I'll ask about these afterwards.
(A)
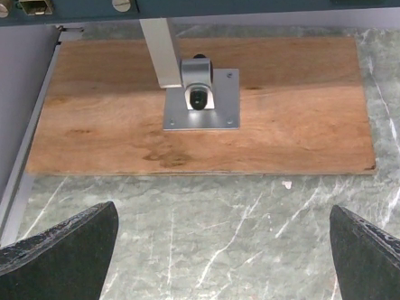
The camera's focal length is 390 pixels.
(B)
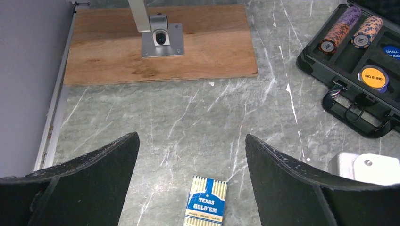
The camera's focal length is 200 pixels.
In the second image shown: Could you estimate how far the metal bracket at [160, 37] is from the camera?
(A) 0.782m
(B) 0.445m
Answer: B
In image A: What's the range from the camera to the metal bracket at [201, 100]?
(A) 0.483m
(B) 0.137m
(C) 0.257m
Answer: A
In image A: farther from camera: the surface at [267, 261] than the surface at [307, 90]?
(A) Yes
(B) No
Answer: B
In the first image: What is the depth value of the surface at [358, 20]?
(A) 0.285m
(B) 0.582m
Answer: B
